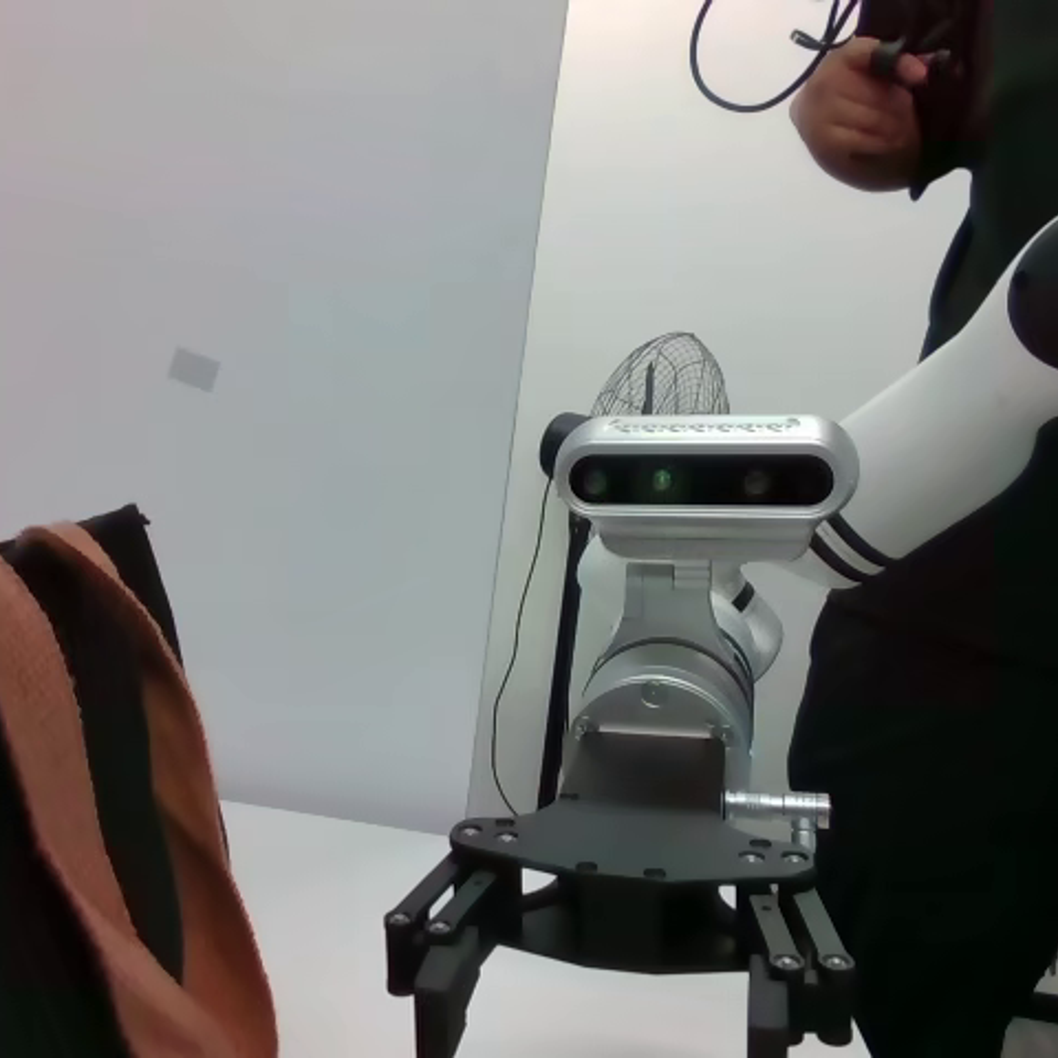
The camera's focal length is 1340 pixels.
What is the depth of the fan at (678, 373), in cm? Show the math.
Real span ≈ 20.5 cm
Endpoints: (610, 375), (721, 373)
Span in the image = sqrt((721 - 610)^2 + (375 - 373)^2) = 111 px
Distance from the camera = focal length * real span / span in the image = 1340 * 20.5 / 111 = 247.5 cm
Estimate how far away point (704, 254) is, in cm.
253.4
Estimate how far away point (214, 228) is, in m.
0.859
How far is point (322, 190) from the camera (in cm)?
85.6
